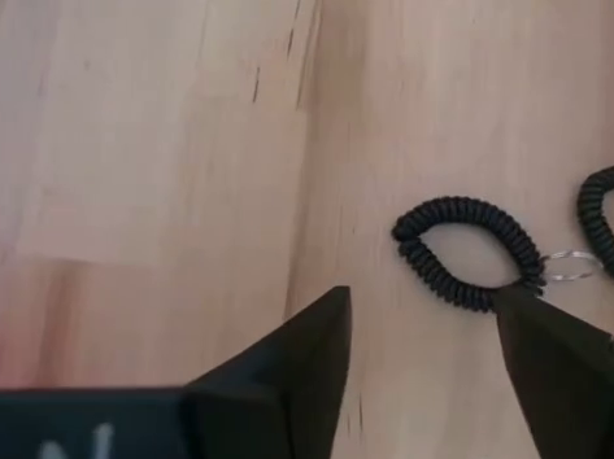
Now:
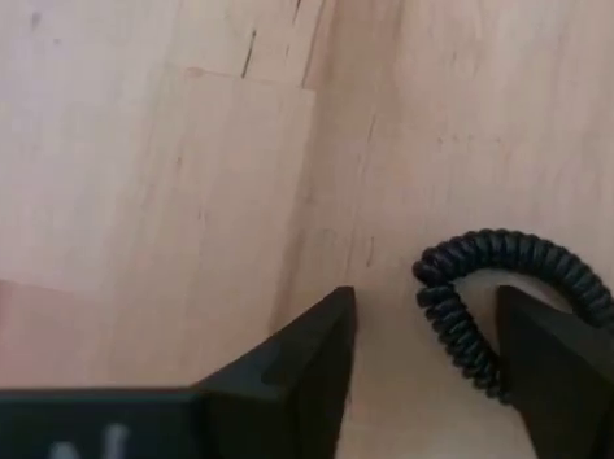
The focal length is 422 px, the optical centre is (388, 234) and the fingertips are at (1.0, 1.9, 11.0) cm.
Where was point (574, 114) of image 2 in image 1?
[485, 118]
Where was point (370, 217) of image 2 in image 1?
[353, 197]
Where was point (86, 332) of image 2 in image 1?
[149, 302]
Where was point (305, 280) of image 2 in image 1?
[310, 245]
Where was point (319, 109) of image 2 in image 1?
[311, 126]
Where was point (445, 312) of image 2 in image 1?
[418, 257]
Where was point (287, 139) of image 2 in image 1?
[289, 147]
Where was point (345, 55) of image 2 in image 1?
[326, 85]
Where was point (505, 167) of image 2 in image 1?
[444, 156]
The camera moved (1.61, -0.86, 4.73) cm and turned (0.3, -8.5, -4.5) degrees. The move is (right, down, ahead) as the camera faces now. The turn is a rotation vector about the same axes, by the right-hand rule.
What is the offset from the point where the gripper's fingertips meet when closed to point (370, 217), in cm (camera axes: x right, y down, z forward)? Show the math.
In image 1: (353, 197)
Lens distortion: small
Corrected for the turn = (353, 197) rotated by (-0.3, 8.5, 4.5) degrees = (419, 199)
Disparity in x = 419 - 370 = 49 px
Pixels from centre = 419 - 388 = 31 px
Depth = (focal length × move right - pixels from centre × move ahead) / disparity = (422 × 1.61 - 31 × 4.73) / 49 = (679.42 - 146.63) / 49 = 532.79 / 49 = 10.9 cm
Right of the camera = (x - centre x) × depth / focal length = (370 - 388) × 10.9 / 422 = -0.5 cm
Down from the camera = (y - centre y) × depth / focal length = (217 - 234) × 10.9 / 422 = -0.4 cm
From the fingertips = (right, down, depth) - fingertips = (-0.5, -0.4, 10.9) - (1.0, 1.9, 11.0) = (-1.5, -2.3, -0.1) cm
Would closing now pinch that exact spot? no
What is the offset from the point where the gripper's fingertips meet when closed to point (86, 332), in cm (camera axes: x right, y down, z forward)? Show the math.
In image 1: (149, 302)
Lens distortion: small
Corrected for the turn = (149, 302) rotated by (-0.3, 8.5, 4.5) degrees = (221, 284)
Disparity in x = 221 - 86 = 135 px
Pixels from centre = 221 - 388 = -167 px
Depth = (focal length × move right - pixels from centre × move ahead) / disparity = (422 × 1.61 - (-167) × 4.73) / 135 = (679.42 - (-789.91)) / 135 = 1469.33 / 135 = 10.9 cm
Right of the camera = (x - centre x) × depth / focal length = (86 - 388) × 10.9 / 422 = -7.8 cm
Down from the camera = (y - centre y) × depth / focal length = (332 - 234) × 10.9 / 422 = 2.5 cm
From the fingertips = (right, down, depth) - fingertips = (-7.8, 2.5, 10.9) - (1.0, 1.9, 11.0) = (-8.8, 0.6, -0.1) cm
Would closing now pinch that exact spot? no
